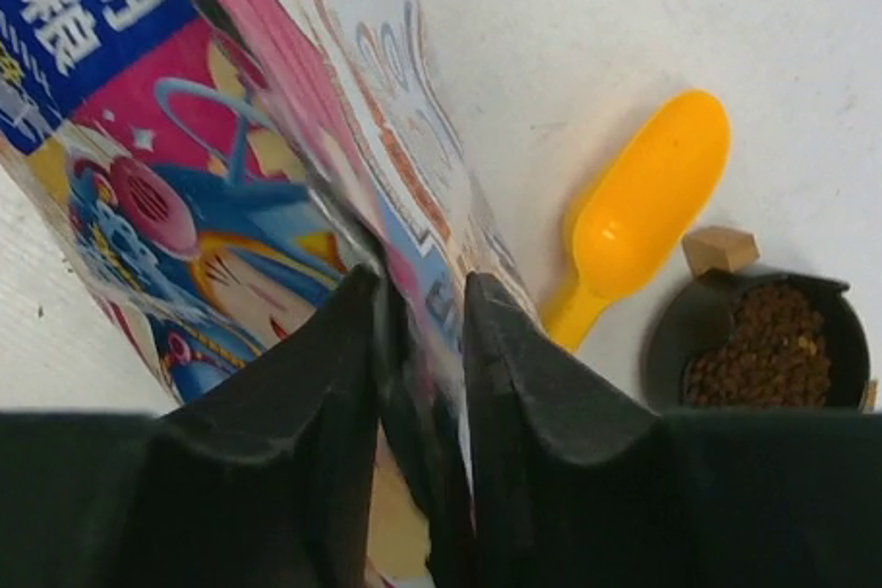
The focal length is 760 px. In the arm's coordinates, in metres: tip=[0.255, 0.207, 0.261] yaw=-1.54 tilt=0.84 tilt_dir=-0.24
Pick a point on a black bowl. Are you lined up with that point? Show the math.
Black bowl: pixel (670, 349)
Spot straight below the gripper: (295, 189)
Error right in the image ≈ 0.204 m
Error up in the image ≈ -0.091 m
Image right, in the arm's axes = (cos(yaw), sin(yaw)) = (cos(-1.54), sin(-1.54)) = (0.031, -1.000)
Image up, in the arm's axes = (-sin(yaw), cos(yaw)) = (1.000, 0.031)
Move = error right * image right + error up * image up = 0.204 * (0.031, -1.000) + (-0.091) * (1.000, 0.031) = (-0.085, -0.207) m
New position = tip + move = (0.255, 0.207) + (-0.085, -0.207) = (0.170, 0.000) m
Distance to move = sqrt((-0.085)^2 + (-0.207)^2) = 0.224 m
Lined up (within 0.02 m)? 0.224 >= 0.02, so no
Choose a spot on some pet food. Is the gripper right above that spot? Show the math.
Pet food: pixel (770, 345)
Spot straight below the gripper: (295, 189)
Error right in the image ≈ 0.272 m
Error up in the image ≈ -0.094 m
Image right, in the arm's axes = (cos(yaw), sin(yaw)) = (cos(-1.54), sin(-1.54)) = (0.031, -1.000)
Image up, in the arm's axes = (-sin(yaw), cos(yaw)) = (1.000, 0.031)
Move = error right * image right + error up * image up = 0.272 * (0.031, -1.000) + (-0.094) * (1.000, 0.031) = (-0.086, -0.275) m
New position = tip + move = (0.255, 0.207) + (-0.086, -0.275) = (0.169, -0.068) m
Distance to move = sqrt((-0.086)^2 + (-0.275)^2) = 0.288 m
Lined up (within 0.02 m)? 0.288 >= 0.02, so no
